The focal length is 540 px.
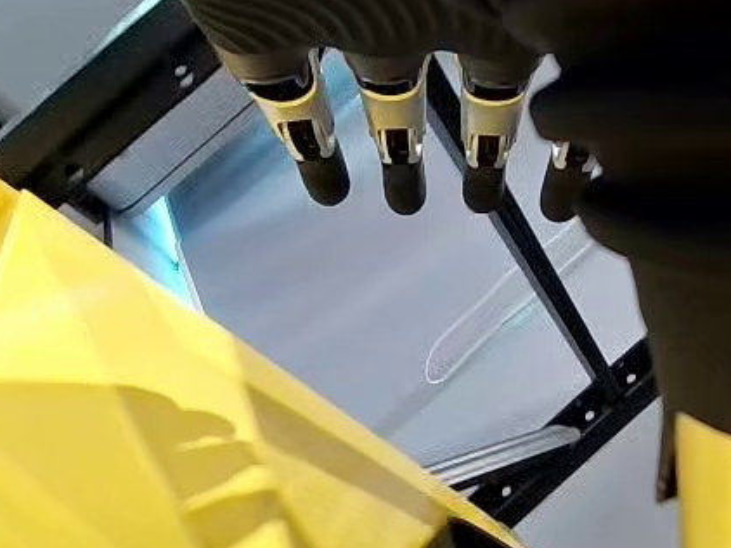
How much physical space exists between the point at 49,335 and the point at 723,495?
0.515ft

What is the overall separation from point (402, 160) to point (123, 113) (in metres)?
0.095

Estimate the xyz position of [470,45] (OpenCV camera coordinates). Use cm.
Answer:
(1.7, -3.6, 9.0)

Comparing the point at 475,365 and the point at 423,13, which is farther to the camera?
the point at 475,365

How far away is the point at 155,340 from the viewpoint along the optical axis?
0.619ft

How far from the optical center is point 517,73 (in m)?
0.146

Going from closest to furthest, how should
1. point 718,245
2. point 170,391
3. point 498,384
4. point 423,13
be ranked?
point 718,245
point 423,13
point 170,391
point 498,384

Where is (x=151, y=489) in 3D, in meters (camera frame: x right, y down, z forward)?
(-0.053, 0.054, 0.138)

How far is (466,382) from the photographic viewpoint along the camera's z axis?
961mm

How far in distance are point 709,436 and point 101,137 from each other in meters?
0.205

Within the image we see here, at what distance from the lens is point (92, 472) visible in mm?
130

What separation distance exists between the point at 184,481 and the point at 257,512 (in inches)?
0.94

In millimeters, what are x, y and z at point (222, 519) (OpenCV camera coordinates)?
(-39, 67, 147)

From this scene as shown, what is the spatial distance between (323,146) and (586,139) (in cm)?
11.7

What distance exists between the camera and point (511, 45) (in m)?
0.090

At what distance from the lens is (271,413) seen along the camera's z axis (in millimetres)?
204

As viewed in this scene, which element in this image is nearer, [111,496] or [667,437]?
[667,437]

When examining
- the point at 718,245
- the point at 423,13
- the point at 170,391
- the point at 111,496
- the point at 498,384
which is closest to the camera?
the point at 718,245

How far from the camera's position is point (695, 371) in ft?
0.185

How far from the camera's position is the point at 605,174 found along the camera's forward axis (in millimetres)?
61

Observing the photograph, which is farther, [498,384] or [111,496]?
[498,384]

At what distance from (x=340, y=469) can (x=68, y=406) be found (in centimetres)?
10.0

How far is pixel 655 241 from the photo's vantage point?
0.053 m
